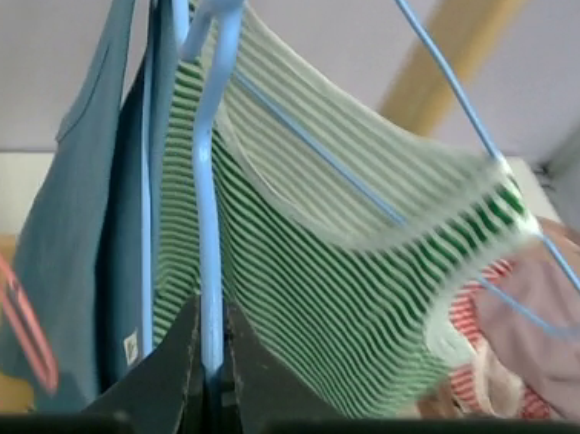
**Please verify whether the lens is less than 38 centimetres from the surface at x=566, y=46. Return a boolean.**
false

